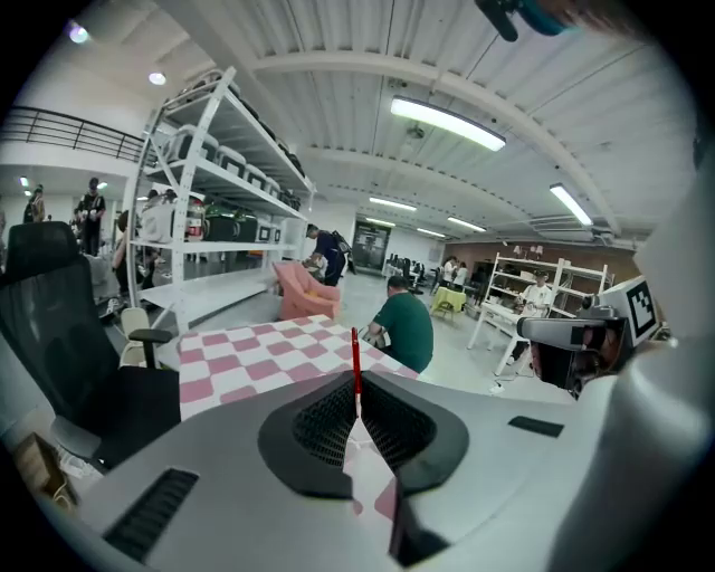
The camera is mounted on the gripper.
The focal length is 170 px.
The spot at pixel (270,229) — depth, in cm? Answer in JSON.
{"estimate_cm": 171.5}
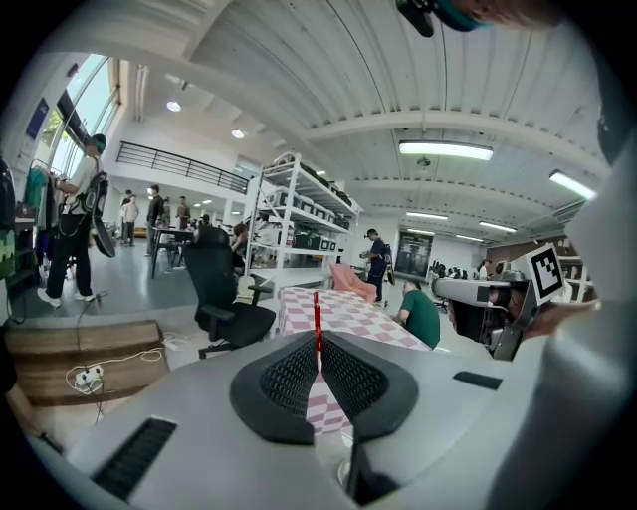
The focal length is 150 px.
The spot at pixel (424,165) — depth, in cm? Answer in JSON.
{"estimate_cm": 171.5}
